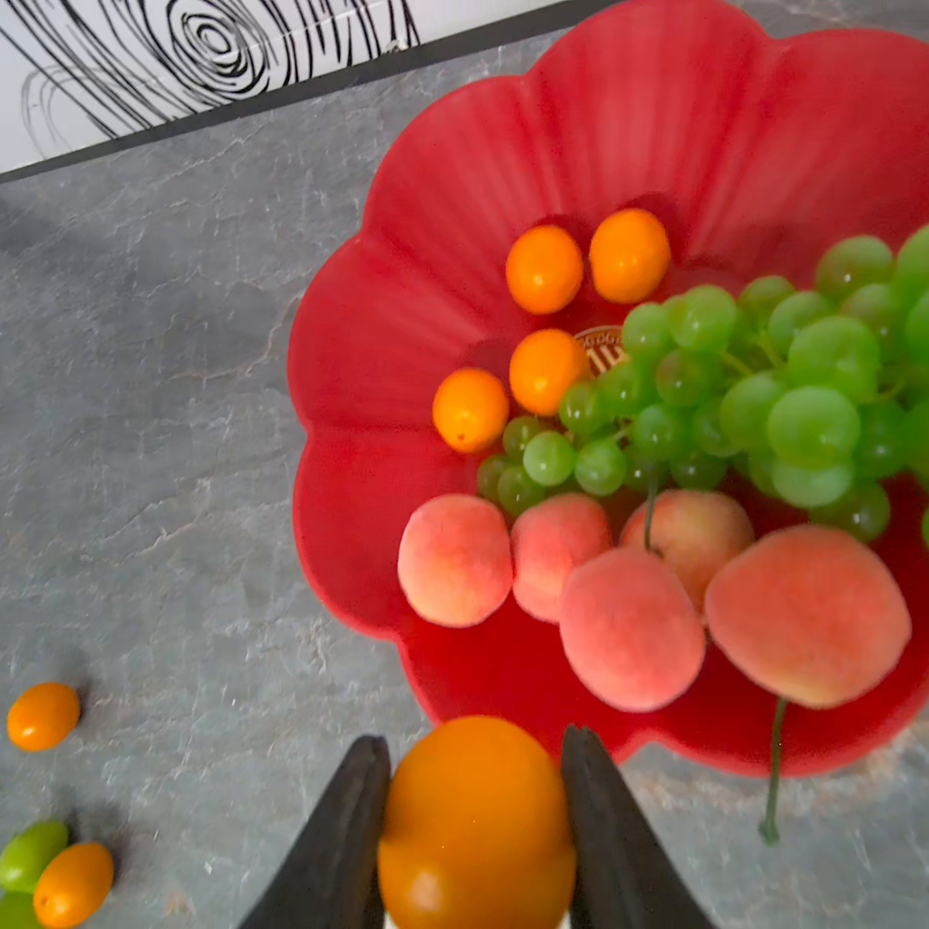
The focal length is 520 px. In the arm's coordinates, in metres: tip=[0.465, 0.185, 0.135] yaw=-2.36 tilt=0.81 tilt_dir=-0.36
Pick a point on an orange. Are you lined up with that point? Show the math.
Orange: at (474, 843)
Spot straight below the gripper: (465, 758)
Offset right in the image: about 0.011 m
Offset up in the image: about -0.005 m
Image right, in the arm's axes = (cos(yaw), sin(yaw)) = (cos(-2.36), sin(-2.36)) = (-0.710, -0.704)
Image up, in the arm's axes = (-sin(yaw), cos(yaw)) = (0.704, -0.710)
Move = offset right * image right + offset up * image up = 0.011 * (-0.710, -0.704) + (-0.005) * (0.704, -0.710) = (-0.011, -0.004) m
New position = tip + move = (0.465, 0.185) + (-0.011, -0.004) = (0.454, 0.181) m
Distance to move = sqrt((-0.011)^2 + (-0.004)^2) = 0.012 m
Lined up (within 0.02 m)? 0.012 < 0.02, so yes
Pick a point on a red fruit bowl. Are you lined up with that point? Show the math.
Red fruit bowl: at (784, 146)
Spot straight below the gripper: (465, 758)
Offset right in the image: about 0.084 m
Offset up in the image: about 0.169 m
Image right, in the arm's axes = (cos(yaw), sin(yaw)) = (cos(-2.36), sin(-2.36)) = (-0.710, -0.704)
Image up, in the arm's axes = (-sin(yaw), cos(yaw)) = (0.704, -0.710)
Move = offset right * image right + offset up * image up = 0.084 * (-0.710, -0.704) + 0.169 * (0.704, -0.710) = (0.059, -0.179) m
New position = tip + move = (0.465, 0.185) + (0.059, -0.179) = (0.524, 0.006) m
Distance to move = sqrt(0.059^2 + (-0.179)^2) = 0.188 m
Lined up (within 0.02 m)? 0.188 >= 0.02, so no
